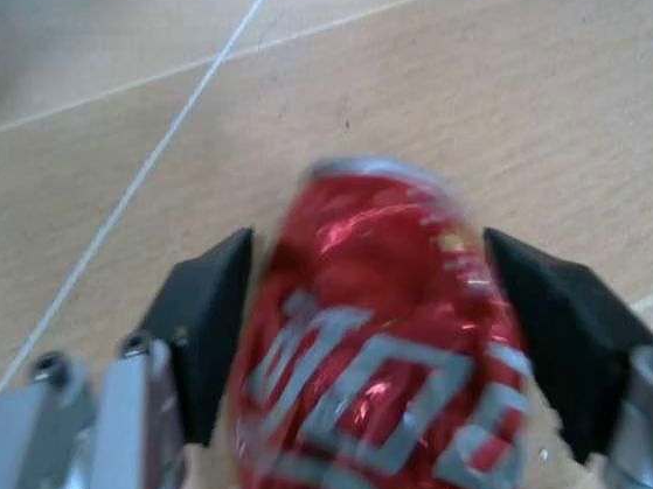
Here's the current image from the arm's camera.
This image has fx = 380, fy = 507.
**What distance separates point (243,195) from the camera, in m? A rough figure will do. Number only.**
0.16

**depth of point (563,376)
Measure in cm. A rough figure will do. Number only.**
10

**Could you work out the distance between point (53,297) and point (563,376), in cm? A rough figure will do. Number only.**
18

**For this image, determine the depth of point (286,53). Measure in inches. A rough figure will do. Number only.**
7

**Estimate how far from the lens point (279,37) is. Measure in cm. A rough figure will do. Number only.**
19

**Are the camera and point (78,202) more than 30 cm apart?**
No.

